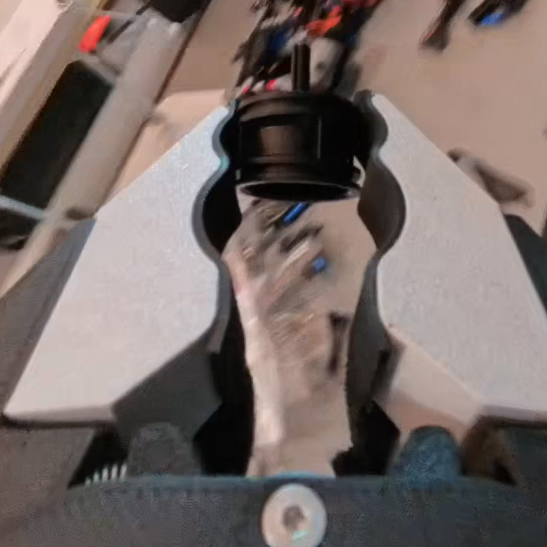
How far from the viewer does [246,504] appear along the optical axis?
0.057 metres

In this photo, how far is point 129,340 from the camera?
75 mm

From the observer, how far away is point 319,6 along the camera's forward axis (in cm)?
40.4

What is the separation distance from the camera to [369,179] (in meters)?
0.109

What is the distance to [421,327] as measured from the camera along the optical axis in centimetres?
7.5

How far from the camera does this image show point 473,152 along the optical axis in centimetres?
29.0

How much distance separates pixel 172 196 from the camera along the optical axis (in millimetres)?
97

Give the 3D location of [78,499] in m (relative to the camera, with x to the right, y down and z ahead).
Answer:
(-0.019, 0.021, 0.058)

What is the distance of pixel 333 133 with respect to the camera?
0.111 metres

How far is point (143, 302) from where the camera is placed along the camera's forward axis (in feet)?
0.262

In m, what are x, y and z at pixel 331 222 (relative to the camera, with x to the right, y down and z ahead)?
(0.041, -0.039, 0.356)
